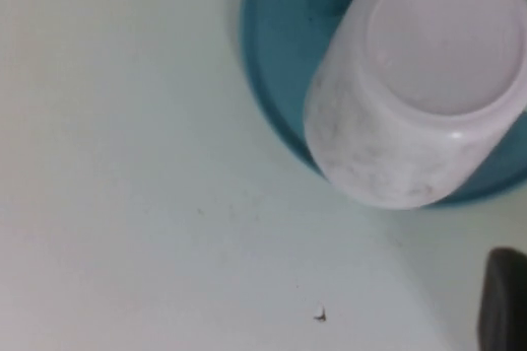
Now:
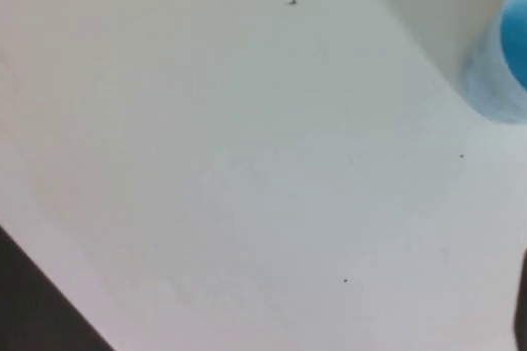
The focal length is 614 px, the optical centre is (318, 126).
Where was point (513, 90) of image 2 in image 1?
out of view
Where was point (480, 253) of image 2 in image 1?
out of view
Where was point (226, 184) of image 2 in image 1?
out of view
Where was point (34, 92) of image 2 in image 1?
out of view
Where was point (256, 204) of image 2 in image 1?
out of view
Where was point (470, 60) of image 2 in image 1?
out of view
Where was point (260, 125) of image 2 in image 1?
out of view
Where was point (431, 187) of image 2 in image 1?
out of view
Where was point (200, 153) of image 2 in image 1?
out of view
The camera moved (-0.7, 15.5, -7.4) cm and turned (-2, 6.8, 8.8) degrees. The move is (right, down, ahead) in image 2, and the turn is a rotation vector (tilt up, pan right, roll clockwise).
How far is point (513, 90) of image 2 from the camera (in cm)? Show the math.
In image 1: out of view, so can't triangulate
Depth ≈ 29.5 cm
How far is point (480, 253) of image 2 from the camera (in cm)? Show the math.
In image 1: out of view, so can't triangulate
Depth ≈ 36.1 cm
